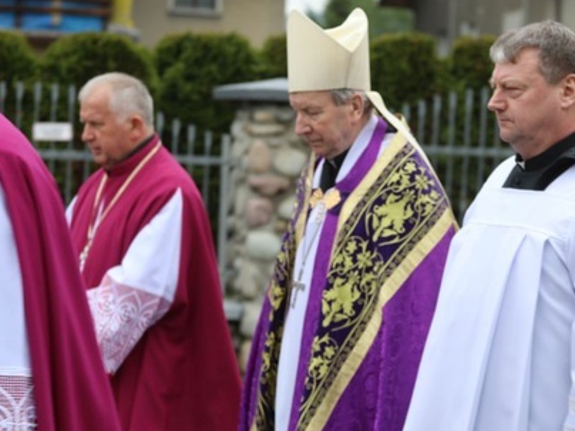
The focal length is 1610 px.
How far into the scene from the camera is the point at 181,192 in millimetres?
6324

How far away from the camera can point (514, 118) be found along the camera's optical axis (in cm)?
446

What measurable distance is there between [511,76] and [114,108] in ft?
7.60

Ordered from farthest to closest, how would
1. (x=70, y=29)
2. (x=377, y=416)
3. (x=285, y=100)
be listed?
1. (x=70, y=29)
2. (x=285, y=100)
3. (x=377, y=416)

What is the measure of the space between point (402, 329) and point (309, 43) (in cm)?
109

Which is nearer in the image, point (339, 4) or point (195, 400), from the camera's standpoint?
point (195, 400)

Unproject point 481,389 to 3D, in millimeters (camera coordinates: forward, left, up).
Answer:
(4362, -527, -471)

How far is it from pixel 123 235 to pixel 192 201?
0.31 m

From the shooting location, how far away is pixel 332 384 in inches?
212

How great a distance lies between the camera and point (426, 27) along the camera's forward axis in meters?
34.2

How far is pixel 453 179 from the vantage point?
42.9 ft

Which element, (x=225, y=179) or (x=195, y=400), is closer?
(x=195, y=400)

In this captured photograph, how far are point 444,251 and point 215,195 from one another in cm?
715

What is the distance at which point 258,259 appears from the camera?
37.1 ft

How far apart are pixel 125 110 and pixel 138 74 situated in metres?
6.67

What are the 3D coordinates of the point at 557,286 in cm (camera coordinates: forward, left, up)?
(432, -72, -19)

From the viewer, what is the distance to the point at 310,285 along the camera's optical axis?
18.3ft

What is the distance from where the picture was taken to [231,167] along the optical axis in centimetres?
1163

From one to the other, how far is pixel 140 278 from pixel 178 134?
240 inches

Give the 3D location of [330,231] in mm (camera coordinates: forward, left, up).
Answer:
(5578, -151, -54)

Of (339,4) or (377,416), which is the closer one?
(377,416)

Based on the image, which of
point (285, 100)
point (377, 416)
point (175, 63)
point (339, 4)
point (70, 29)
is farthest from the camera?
point (339, 4)

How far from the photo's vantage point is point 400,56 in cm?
1343
